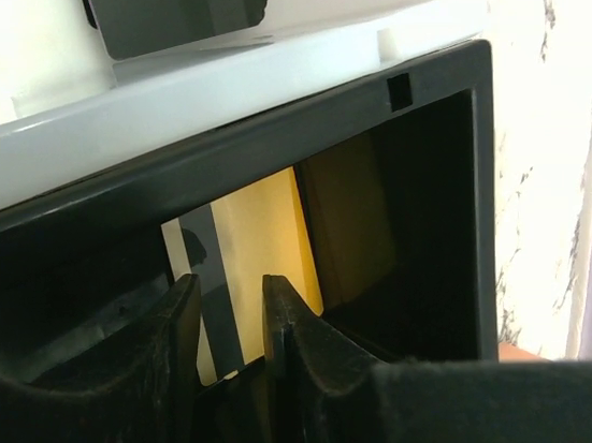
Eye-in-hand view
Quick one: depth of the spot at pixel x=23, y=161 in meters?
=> 0.059
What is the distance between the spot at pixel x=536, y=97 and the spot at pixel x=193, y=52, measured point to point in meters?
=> 0.234
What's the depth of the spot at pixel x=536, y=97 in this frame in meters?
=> 0.294
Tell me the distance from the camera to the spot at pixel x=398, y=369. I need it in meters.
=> 0.035
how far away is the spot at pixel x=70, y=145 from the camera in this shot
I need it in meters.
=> 0.062
